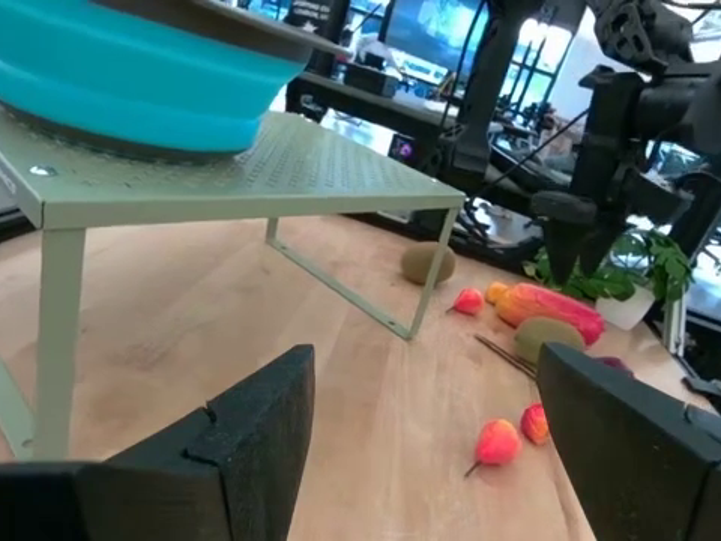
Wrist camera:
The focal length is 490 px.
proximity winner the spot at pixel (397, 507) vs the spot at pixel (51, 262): the spot at pixel (51, 262)
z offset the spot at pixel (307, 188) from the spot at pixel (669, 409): 0.224 metres
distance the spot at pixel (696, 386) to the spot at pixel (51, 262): 0.648 metres
